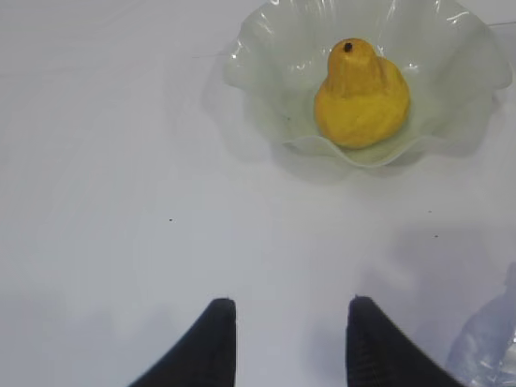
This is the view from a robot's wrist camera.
how wide would u say the yellow pear near x=361, y=95 is
[metres] Digits only.
0.068
Please compute the straight-line distance between the wavy pale green plate near x=264, y=48 and the yellow pear near x=361, y=95. [metres] Digits only.
0.117
